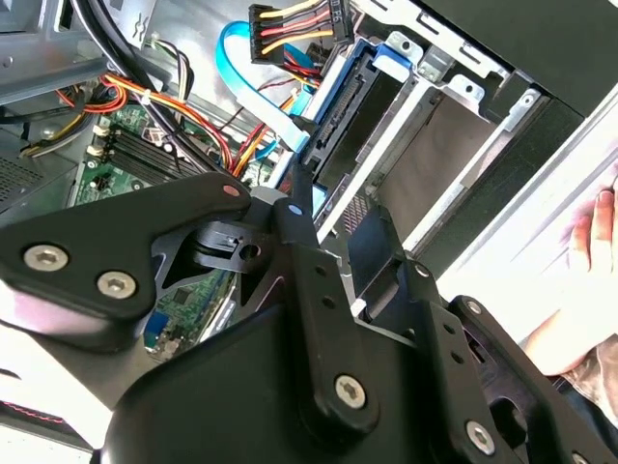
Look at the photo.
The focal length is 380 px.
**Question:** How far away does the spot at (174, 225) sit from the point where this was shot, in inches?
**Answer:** 3.4

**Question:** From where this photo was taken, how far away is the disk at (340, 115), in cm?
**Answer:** 18.7

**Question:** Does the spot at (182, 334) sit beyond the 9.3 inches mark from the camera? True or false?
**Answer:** true

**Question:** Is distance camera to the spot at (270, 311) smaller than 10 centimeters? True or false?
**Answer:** true

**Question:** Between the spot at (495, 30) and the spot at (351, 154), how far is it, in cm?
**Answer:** 8.1

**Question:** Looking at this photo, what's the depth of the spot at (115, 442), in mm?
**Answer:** 50

